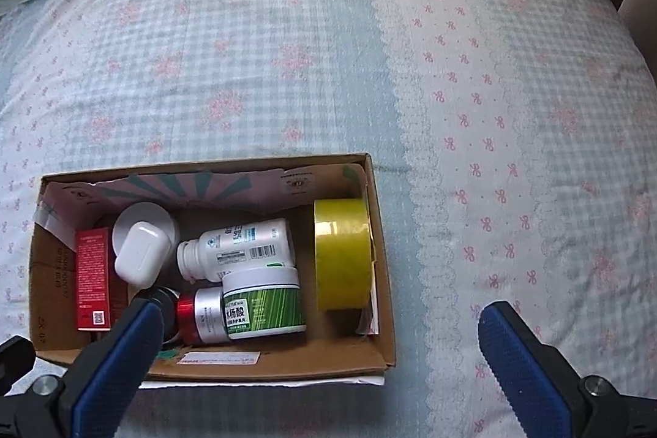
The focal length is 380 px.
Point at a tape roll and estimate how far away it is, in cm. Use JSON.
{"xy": [342, 231], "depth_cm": 27.5}
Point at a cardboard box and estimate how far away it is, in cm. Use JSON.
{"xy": [329, 350], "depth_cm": 28.7}
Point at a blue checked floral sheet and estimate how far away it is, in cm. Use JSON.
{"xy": [495, 89], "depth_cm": 41.0}
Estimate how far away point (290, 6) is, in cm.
45.8
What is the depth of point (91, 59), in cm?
44.9
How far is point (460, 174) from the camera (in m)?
0.380
